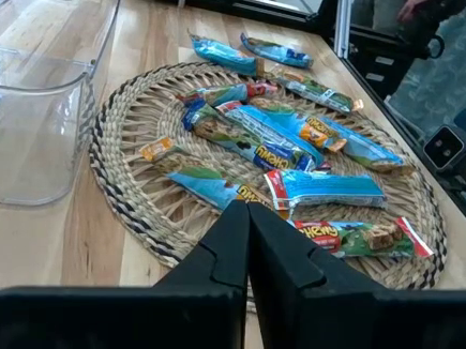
Is the round wicker tray seen at (164, 214) on the gripper's right or left side?
=> Left.
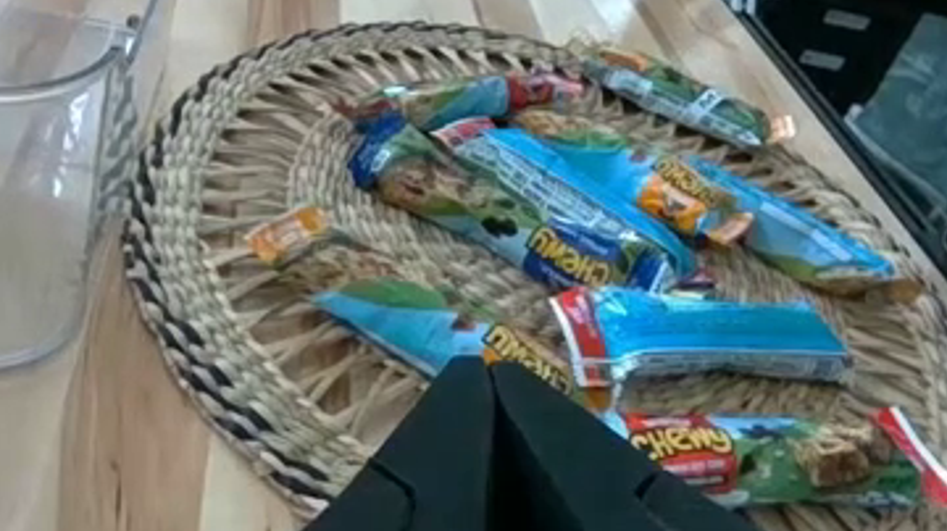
Is the round wicker tray seen at (301, 392) on the gripper's right or left side?
=> Left.
